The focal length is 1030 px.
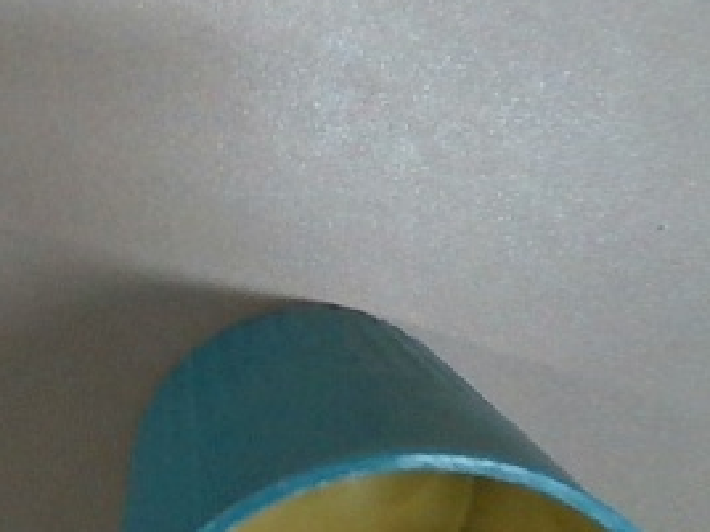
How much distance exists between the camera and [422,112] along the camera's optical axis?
0.209 meters

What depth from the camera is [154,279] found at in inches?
8.06

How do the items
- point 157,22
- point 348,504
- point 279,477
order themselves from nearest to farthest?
point 279,477 → point 157,22 → point 348,504

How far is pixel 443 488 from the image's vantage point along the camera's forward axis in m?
0.220

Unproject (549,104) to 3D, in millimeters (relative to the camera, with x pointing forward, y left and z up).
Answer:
(214, -38, 32)

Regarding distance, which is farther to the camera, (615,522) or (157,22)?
(157,22)

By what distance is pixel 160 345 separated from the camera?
0.682 ft

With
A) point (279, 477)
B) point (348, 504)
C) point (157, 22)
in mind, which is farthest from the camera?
point (348, 504)

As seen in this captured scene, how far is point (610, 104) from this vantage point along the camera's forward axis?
0.216 metres

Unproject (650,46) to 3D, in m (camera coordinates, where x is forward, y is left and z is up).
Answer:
(0.216, -0.058, 0.044)

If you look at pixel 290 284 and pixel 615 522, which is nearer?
pixel 615 522

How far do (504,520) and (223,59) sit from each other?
106mm

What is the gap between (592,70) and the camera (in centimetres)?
21.4

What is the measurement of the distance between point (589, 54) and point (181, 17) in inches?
3.20

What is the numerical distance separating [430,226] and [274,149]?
1.40 inches

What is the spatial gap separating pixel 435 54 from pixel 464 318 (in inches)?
2.14

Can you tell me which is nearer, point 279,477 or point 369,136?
point 279,477

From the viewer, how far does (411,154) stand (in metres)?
0.210

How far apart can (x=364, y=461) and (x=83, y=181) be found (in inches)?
3.86

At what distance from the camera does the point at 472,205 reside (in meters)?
0.215

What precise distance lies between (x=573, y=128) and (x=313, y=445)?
0.354ft

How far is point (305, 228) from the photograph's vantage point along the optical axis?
8.22 inches

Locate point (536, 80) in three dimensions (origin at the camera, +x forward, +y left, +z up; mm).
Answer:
(212, -35, 37)
